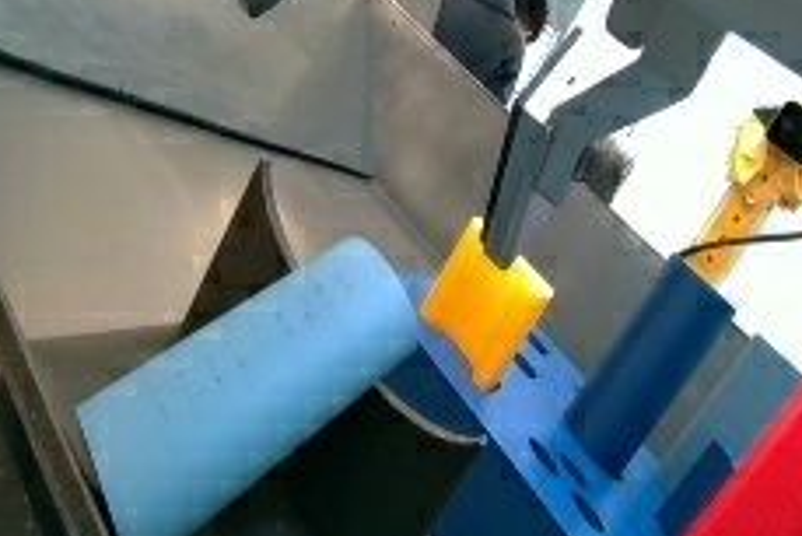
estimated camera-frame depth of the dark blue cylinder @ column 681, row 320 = 30.2 centimeters
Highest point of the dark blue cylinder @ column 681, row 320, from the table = 14.2 centimeters
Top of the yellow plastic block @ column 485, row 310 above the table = 9.7 centimeters
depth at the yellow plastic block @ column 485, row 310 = 29.7 centimeters
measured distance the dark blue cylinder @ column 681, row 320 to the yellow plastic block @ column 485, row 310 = 11.2 centimeters
